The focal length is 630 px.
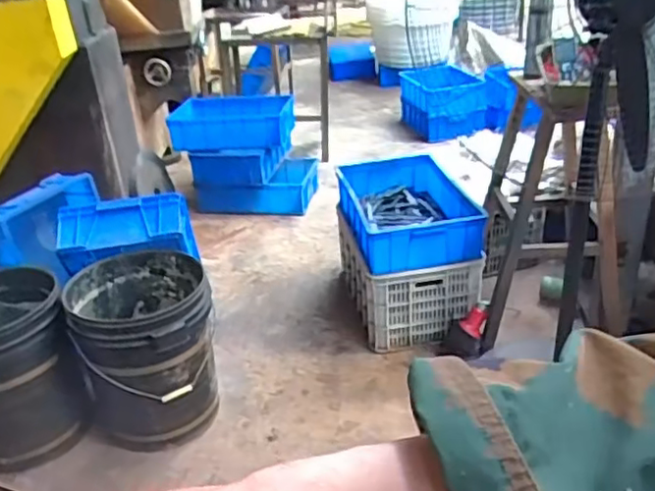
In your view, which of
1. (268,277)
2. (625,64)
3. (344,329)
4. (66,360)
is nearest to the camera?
(625,64)

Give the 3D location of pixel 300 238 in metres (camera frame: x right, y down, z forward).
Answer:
(-0.120, -0.033, 2.859)

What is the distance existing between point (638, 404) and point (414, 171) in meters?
2.051

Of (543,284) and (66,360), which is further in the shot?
(543,284)

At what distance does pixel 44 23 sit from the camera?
221.5cm

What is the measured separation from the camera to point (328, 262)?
2.646m

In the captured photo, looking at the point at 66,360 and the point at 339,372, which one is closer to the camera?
the point at 66,360

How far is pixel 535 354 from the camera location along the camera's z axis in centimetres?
210.8

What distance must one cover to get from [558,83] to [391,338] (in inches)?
36.30

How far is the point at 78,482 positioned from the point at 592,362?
1666mm

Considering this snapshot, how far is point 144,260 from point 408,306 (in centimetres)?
79.8

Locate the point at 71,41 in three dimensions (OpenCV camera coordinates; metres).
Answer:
(-0.966, -0.767, 2.373)

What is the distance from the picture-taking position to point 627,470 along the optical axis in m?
0.253

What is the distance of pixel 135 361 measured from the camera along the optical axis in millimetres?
1558

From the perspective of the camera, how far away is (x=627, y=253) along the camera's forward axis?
1929 millimetres

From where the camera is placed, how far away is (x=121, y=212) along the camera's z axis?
73.05 inches

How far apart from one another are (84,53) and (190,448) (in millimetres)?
1706

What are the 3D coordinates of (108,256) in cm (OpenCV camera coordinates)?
(-62.5, 3.2, 180.1)

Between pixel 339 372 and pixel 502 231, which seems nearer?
pixel 339 372

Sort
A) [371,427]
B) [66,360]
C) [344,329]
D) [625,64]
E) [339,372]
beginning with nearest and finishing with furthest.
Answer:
1. [625,64]
2. [66,360]
3. [371,427]
4. [339,372]
5. [344,329]

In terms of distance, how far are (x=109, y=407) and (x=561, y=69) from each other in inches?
55.19

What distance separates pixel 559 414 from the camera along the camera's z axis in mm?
273

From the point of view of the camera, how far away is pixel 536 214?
87.37 inches
